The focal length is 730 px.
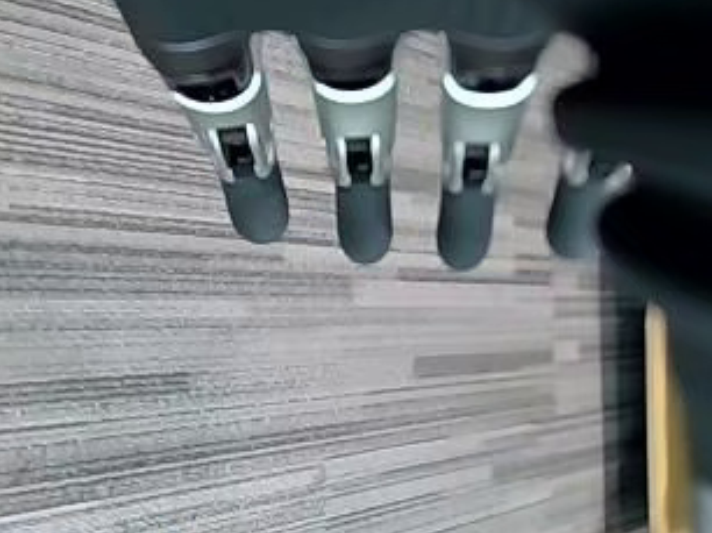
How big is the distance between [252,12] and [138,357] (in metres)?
0.621

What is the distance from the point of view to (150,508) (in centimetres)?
67.2

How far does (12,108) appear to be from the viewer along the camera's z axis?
24.99 inches

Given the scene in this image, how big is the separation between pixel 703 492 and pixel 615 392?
1.130 metres

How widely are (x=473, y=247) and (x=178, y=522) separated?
0.604 m

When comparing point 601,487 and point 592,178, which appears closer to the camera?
point 592,178

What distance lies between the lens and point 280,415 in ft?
2.484

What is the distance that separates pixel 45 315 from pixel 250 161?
1.760 ft

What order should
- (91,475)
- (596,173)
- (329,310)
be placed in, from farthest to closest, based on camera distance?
(329,310) > (91,475) > (596,173)

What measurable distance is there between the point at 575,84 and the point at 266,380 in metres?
0.701

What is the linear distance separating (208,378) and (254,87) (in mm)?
618

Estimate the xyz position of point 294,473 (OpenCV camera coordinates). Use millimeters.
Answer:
(-64, 219, 763)

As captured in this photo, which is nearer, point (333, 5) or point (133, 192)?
point (333, 5)

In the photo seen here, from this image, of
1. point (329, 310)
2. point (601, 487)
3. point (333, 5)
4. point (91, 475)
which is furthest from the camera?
point (601, 487)

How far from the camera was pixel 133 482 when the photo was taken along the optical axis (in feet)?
2.182

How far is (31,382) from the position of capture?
622mm

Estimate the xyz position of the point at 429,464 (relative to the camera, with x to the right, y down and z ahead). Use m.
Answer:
(0.090, 0.244, 0.872)

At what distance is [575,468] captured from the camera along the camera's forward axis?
3.439 ft

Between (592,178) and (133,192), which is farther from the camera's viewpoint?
(133,192)

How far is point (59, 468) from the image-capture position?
63.0cm

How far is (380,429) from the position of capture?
832 millimetres

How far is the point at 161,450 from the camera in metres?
0.682

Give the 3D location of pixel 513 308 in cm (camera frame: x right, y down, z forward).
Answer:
(21.7, 5.7, 98.1)
